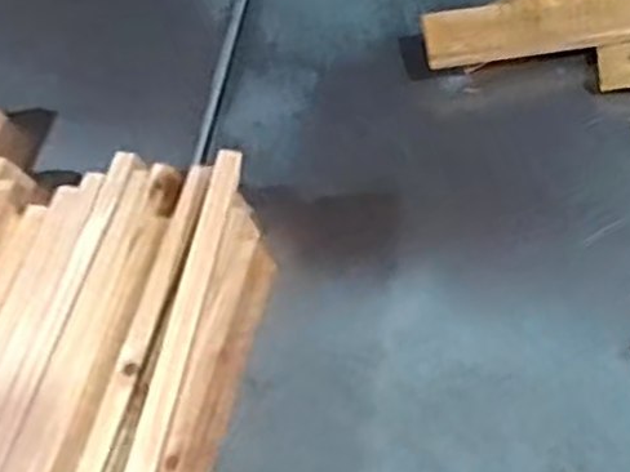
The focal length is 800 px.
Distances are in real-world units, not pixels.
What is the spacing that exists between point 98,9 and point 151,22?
0.203ft

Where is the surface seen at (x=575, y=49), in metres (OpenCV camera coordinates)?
(0.251, -0.180, 0.735)

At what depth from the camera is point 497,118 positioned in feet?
2.411

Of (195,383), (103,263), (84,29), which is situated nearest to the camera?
(195,383)

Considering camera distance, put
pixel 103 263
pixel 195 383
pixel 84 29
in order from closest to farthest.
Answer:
pixel 195 383, pixel 103 263, pixel 84 29

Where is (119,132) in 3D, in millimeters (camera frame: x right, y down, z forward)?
(-171, -101, 814)

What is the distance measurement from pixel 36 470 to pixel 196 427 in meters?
0.107

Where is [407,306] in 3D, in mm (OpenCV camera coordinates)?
(81, 58, 685)

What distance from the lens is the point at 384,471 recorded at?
2.059ft

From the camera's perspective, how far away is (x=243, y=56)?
820 millimetres

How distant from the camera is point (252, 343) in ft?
2.225

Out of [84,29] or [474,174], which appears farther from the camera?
[84,29]

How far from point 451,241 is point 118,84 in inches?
14.34

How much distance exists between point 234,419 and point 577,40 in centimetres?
44.5

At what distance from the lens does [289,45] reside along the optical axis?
811 mm

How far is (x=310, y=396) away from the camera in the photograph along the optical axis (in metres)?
0.658

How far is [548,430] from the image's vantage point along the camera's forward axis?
614 millimetres

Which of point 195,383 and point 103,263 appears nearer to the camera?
point 195,383

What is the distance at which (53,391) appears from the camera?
0.664 meters

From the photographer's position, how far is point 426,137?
2.425ft

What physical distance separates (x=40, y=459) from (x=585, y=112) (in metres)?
0.513

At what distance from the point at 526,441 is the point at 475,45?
0.349 meters
